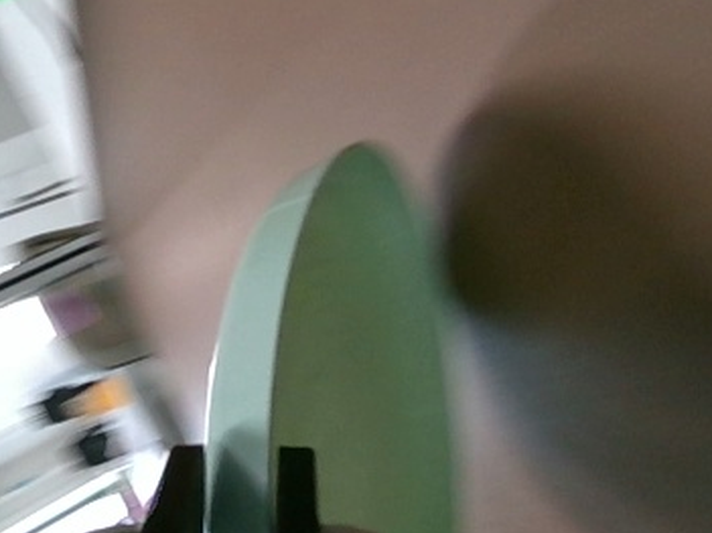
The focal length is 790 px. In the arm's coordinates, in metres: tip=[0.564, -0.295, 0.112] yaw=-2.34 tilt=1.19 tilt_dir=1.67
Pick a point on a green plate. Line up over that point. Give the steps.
Green plate: at (343, 353)
Spot straight below the gripper: (631, 244)
Gap right in the image ≈ -0.038 m
Gap up in the image ≈ -0.057 m
Image right, in the arm's axes = (cos(yaw), sin(yaw)) = (cos(-2.34), sin(-2.34)) = (-0.696, -0.718)
Image up, in the arm's axes = (-sin(yaw), cos(yaw)) = (0.718, -0.696)
Move = gap right × image right + gap up × image up = -0.038 × (-0.696, -0.718) + (-0.057) × (0.718, -0.696) = (-0.014, 0.067) m
Target = tip + move = (0.564, -0.295) + (-0.014, 0.067) = (0.550, -0.228) m
Length of the move = √((-0.014)² + 0.067²) = 0.068 m
Lined up before moving (within 0.02 m)? 0.068 ≥ 0.02, so no
